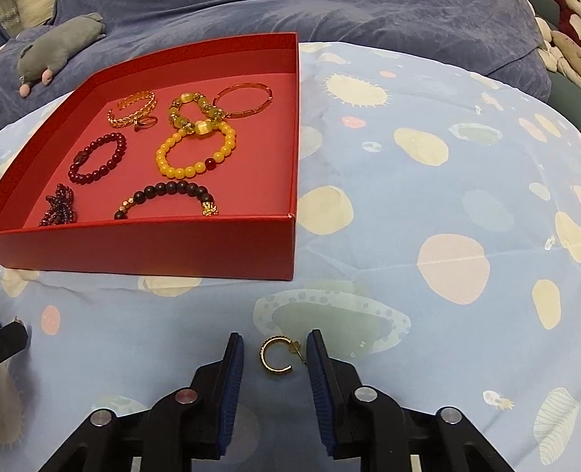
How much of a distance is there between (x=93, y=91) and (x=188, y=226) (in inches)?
11.78

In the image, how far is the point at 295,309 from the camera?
130mm

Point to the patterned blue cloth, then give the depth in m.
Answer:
[458, 201], 0.168 m

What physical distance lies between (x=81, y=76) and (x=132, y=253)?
959mm

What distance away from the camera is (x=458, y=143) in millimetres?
206

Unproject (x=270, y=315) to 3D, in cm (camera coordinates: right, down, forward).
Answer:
(-0.9, 3.7, 12.9)

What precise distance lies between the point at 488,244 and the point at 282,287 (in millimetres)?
131

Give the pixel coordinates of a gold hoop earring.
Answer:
[275,356]

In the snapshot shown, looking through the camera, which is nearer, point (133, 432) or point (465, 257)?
point (133, 432)

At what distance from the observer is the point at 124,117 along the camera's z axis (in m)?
0.229

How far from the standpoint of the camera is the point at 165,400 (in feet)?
0.219

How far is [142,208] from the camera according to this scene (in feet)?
0.556

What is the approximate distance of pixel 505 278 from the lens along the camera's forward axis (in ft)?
0.444

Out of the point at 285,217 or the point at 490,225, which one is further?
the point at 490,225

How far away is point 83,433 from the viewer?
0.047 metres

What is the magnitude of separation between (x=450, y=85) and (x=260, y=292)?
0.338 m

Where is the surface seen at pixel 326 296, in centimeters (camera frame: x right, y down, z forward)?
(1.7, 2.9, 13.4)

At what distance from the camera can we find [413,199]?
168mm

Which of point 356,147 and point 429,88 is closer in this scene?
point 356,147
